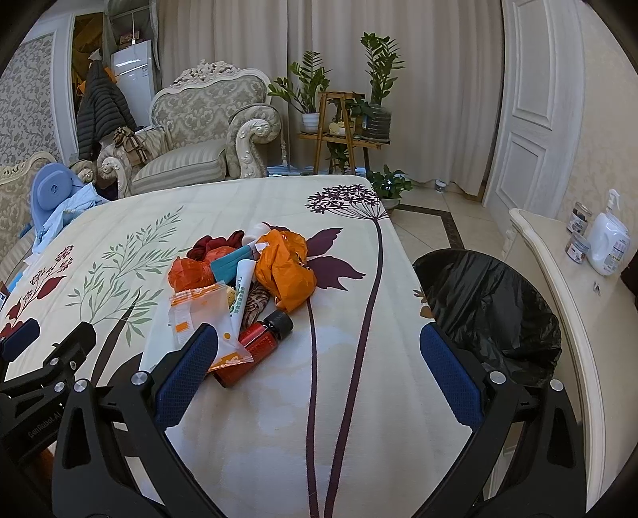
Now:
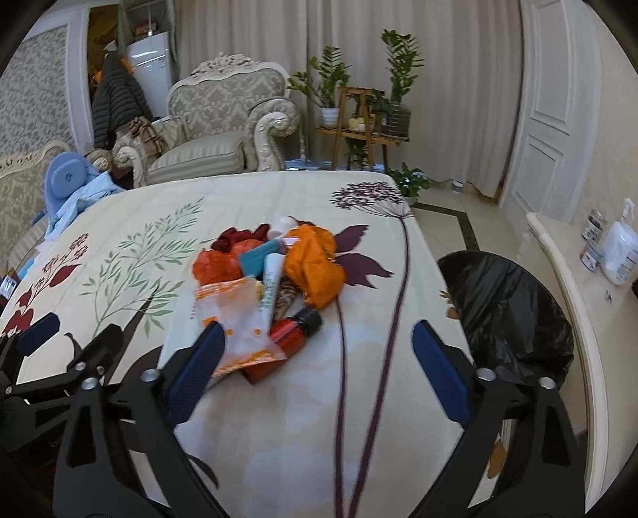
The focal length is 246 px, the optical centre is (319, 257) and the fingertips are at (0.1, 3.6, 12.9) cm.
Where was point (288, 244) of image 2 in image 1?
[259, 249]
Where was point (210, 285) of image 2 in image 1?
[183, 292]
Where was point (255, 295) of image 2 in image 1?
[226, 300]
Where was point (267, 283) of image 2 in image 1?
[238, 288]
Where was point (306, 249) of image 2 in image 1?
[275, 254]
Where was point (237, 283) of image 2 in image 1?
[209, 290]
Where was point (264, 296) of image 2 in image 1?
[235, 301]
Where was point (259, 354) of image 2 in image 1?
[229, 357]
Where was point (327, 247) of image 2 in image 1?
[299, 251]
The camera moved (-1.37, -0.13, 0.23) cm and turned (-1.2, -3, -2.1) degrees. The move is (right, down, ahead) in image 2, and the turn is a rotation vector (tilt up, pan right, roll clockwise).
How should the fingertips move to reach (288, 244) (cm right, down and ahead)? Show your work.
Match in image 1: (259, 249)
Lens distortion: too large to triangulate
Depth ≈ 21.0 cm
Right of the camera = (x - centre x) × depth / focal length = (288 - 319) × 21.0 / 246 = -2.6 cm
Down from the camera = (y - centre y) × depth / focal length = (244 - 257) × 21.0 / 246 = -1.1 cm
Offset = (right, down, depth) - fingertips = (-2.6, -1.1, 21.0) - (0.1, 3.6, 12.9) = (-2.7, -4.7, 8.1) cm
Between the fingers? no
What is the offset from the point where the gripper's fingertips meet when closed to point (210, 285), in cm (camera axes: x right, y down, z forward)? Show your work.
Match in image 1: (183, 292)
Lens distortion: too large to triangulate
Depth ≈ 16.5 cm
Right of the camera ≈ -7.9 cm
Down from the camera ≈ 2.0 cm
Offset = (right, down, depth) - fingertips = (-7.9, 2.0, 16.5) - (0.1, 3.6, 12.9) = (-8.0, -1.6, 3.6) cm
Between the fingers? no
